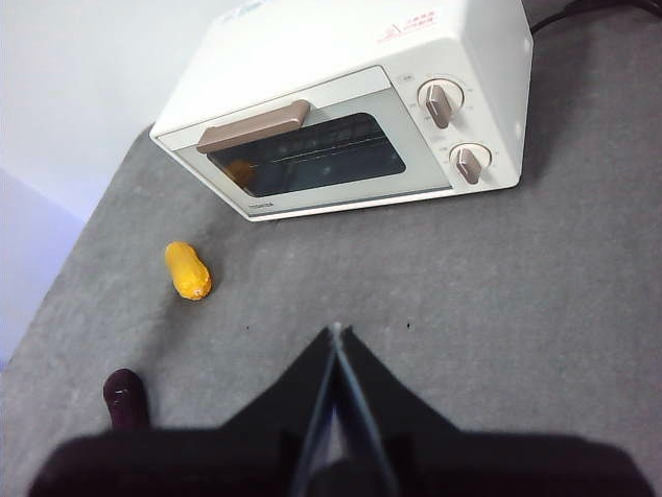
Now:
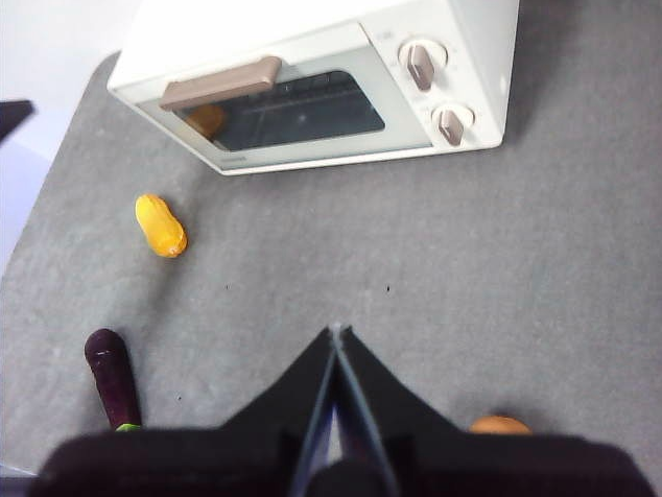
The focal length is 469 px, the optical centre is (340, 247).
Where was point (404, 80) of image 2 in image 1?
[423, 121]
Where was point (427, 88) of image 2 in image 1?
[445, 127]
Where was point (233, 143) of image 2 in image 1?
[261, 189]
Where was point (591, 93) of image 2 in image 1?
[604, 139]
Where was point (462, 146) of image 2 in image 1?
[479, 186]
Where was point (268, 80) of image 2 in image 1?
[298, 121]
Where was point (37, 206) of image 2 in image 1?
[71, 256]
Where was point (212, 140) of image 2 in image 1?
[242, 186]
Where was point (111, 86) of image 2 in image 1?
[153, 133]
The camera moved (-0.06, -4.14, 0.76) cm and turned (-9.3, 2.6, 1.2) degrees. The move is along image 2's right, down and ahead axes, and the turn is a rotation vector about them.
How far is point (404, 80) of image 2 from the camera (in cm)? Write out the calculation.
Same point in image 1: (423, 121)
Lens distortion: small
Without the rotation = (423, 121) rotated by (9.3, -2.6, -1.2) degrees = (402, 34)
Shift in y = 34 − 80 = -46 px
Pixels from centre = 34 − 247 = -213 px
Depth = (focal length × move down − pixels from centre × move ahead) ÷ shift = (469 × (-4.14) − (-213) × 0.76) ÷ (-46) = (-1941.66 − (-161.88)) ÷ (-46) = -1779.78 ÷ (-46) = 38.7 cm
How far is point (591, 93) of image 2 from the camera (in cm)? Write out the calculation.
Same point in image 1: (604, 139)
Lens distortion: small
Without the rotation = (604, 139) rotated by (9.3, -2.6, -1.2) degrees = (586, 53)
Shift in y = 53 − 93 = -40 px
Pixels from centre = 53 − 247 = -194 px
Depth = (focal length × move down − pixels from centre × move ahead) ÷ shift = (469 × (-4.14) − (-194) × 0.76) ÷ (-40) = (-1941.66 − (-147.44)) ÷ (-40) = -1794.22 ÷ (-40) = 44.9 cm
